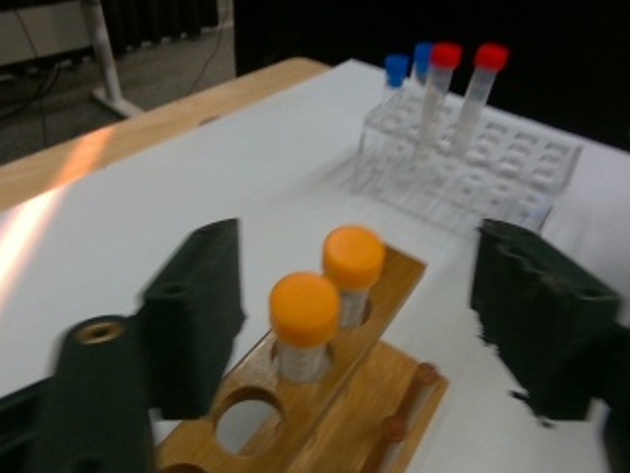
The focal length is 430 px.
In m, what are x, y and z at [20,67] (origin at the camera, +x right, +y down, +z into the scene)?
(-1.272, -0.729, 1.846)

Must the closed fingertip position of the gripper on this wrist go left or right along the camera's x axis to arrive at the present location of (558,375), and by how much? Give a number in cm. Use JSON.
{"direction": "right", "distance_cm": 2.9}

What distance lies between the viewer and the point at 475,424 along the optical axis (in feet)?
0.755

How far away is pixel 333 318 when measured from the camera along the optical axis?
12.4 centimetres

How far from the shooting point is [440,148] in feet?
1.049

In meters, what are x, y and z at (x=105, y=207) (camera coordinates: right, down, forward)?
(-0.166, -0.023, 0.339)

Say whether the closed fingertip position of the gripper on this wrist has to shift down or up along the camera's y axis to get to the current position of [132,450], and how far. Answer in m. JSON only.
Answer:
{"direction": "down", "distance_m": 0.017}

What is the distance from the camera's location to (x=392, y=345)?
264mm

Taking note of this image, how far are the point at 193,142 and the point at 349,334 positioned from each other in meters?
0.319

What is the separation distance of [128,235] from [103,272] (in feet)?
0.127

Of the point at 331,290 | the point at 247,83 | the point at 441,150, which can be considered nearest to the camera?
the point at 331,290

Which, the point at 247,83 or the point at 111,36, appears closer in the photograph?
the point at 247,83

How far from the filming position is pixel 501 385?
24.9cm

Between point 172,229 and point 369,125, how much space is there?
0.172m

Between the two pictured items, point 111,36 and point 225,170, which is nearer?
point 225,170

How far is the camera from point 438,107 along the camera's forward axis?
335 mm

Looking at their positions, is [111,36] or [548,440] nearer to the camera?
[548,440]

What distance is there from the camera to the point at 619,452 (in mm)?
62

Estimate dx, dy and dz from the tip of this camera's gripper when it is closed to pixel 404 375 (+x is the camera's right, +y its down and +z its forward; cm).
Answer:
(3.8, 6.8, 11.9)

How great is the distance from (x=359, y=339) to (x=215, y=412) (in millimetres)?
58

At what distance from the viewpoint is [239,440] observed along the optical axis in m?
0.215

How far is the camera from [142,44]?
2.246m

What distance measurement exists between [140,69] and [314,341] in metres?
2.266

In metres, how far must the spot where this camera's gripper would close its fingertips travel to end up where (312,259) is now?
0.203

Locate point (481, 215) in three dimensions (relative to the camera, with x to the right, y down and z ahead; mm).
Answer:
(127, -16, 324)

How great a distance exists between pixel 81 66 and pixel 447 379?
2327mm

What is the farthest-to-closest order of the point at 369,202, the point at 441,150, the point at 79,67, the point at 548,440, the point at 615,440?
the point at 79,67
the point at 369,202
the point at 441,150
the point at 548,440
the point at 615,440
